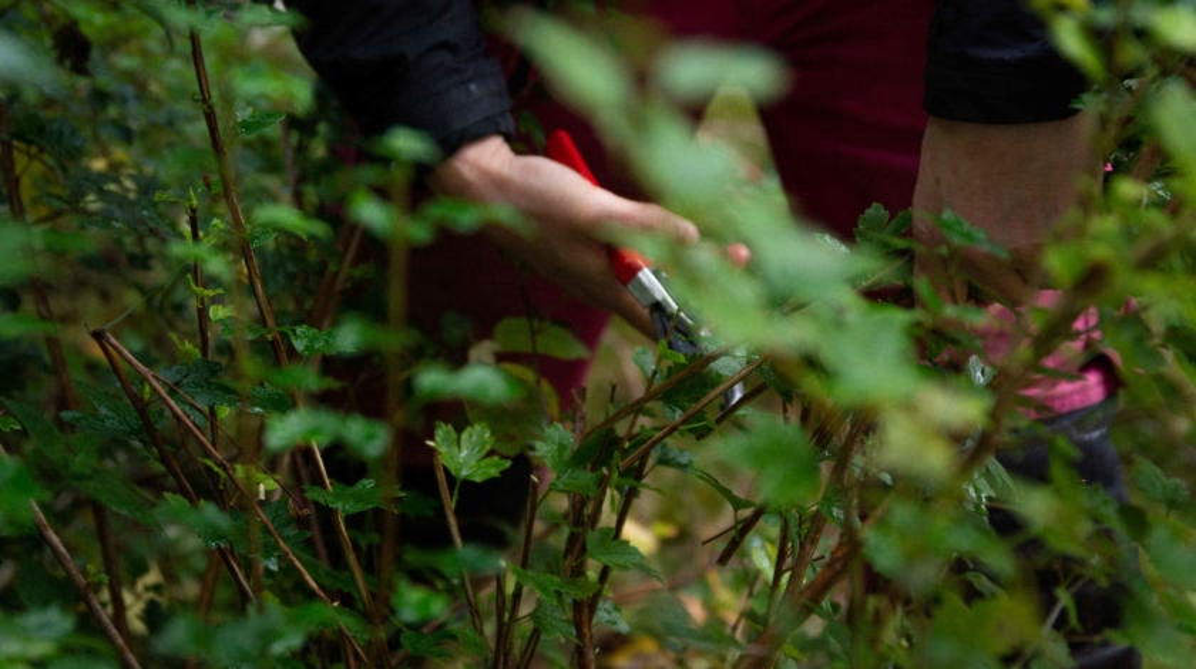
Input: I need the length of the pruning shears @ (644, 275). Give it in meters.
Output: Around 0.195 meters long.
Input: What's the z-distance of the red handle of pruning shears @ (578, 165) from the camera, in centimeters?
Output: Roughly 91.9 centimeters from the viewpoint.
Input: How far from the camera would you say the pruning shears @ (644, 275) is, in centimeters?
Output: The depth is 84.2 centimeters.
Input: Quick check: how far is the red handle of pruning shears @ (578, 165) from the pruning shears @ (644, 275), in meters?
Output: It's about 0.116 meters.
